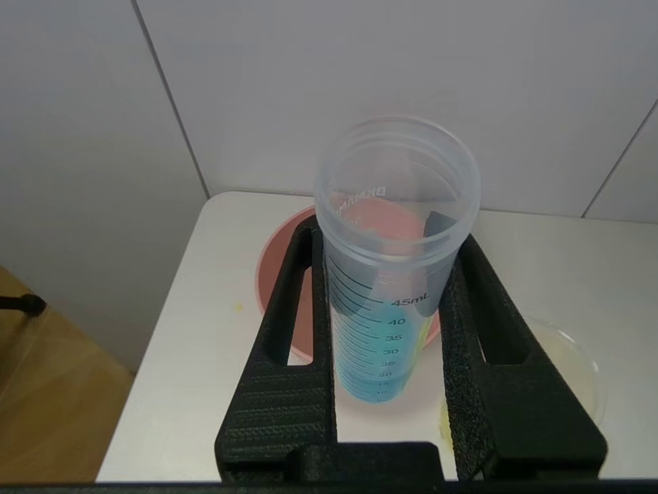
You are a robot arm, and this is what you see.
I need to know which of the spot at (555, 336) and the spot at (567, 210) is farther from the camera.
spot at (567, 210)
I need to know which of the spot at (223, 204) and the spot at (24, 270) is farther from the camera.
spot at (24, 270)
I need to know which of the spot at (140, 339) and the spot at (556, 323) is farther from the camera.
spot at (140, 339)
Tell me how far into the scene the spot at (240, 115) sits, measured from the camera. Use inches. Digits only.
15.8
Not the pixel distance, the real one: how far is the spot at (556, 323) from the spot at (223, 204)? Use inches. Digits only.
13.8
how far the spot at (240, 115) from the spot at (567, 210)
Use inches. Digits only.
13.3
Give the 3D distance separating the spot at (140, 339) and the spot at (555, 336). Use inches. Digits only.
33.1
